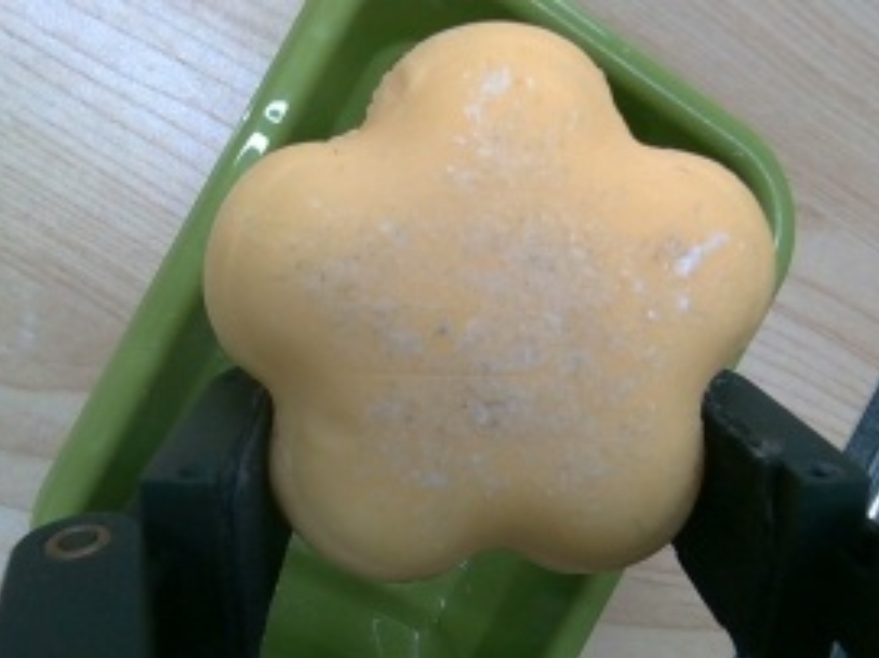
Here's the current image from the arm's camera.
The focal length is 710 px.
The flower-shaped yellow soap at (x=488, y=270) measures 59 millimetres across.
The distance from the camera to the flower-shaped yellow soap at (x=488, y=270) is 71 millimetres.
